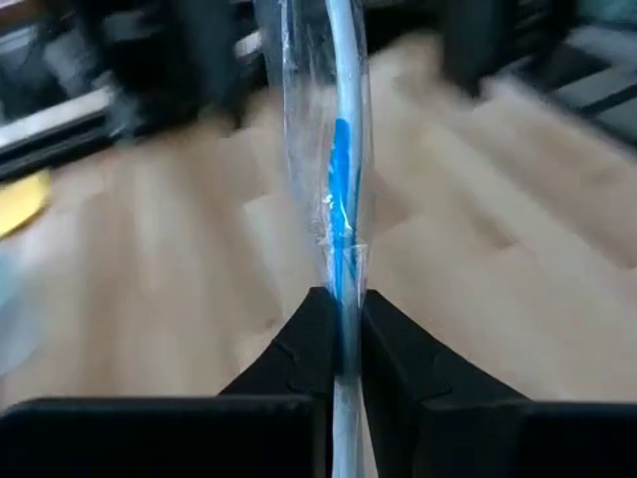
The toothbrush at pixel (339, 173) lies at roughly 112 mm from the camera.
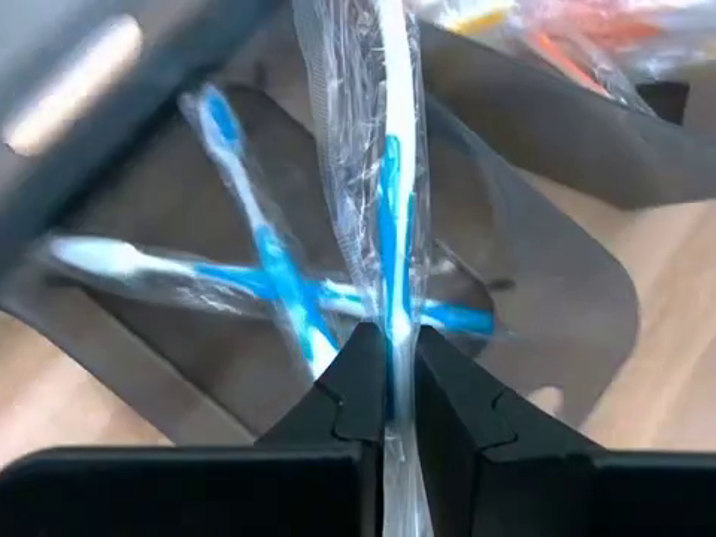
The white-and-blue toothbrush at pixel (391, 194) lies at roughly 108 mm from the camera.
